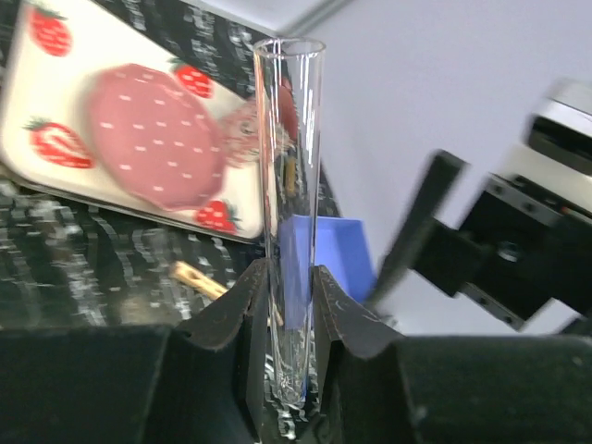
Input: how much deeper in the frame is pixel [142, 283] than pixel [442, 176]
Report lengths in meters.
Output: Around 0.183 meters, I think.
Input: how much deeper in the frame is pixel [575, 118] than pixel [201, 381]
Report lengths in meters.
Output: Around 0.123 meters, I think.
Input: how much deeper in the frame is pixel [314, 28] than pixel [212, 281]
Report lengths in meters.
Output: Around 0.378 meters, I think.
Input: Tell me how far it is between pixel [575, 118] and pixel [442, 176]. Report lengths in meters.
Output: It's about 0.070 meters.
